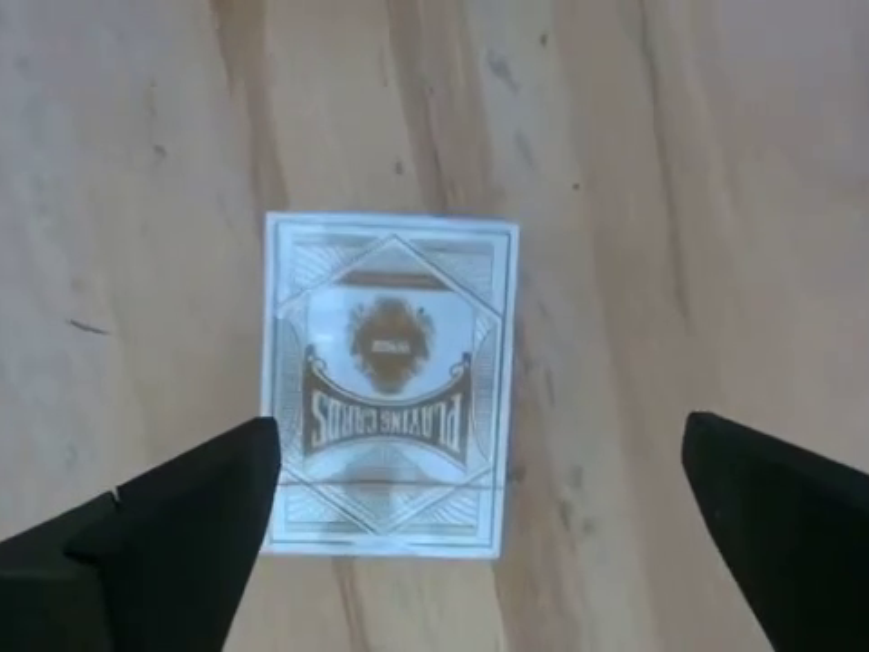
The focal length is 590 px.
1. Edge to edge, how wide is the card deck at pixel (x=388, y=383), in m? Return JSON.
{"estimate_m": 0.065}
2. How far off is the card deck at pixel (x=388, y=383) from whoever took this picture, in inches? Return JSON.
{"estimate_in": 6.1}
